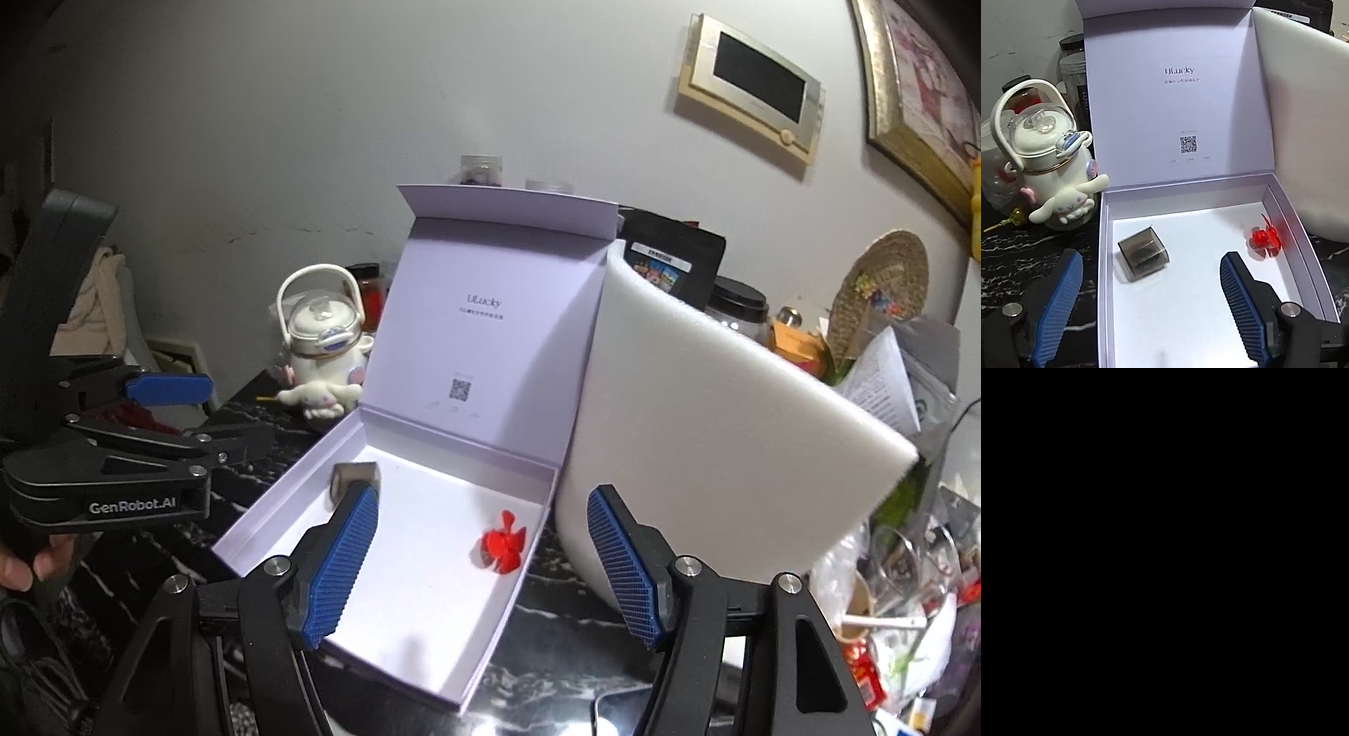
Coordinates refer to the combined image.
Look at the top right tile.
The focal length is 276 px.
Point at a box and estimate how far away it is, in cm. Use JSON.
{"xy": [1194, 306], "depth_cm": 27.6}
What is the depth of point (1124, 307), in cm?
28.1
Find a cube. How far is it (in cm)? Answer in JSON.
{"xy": [1142, 253], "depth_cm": 29.1}
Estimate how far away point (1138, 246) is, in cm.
29.8
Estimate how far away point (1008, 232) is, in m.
0.369
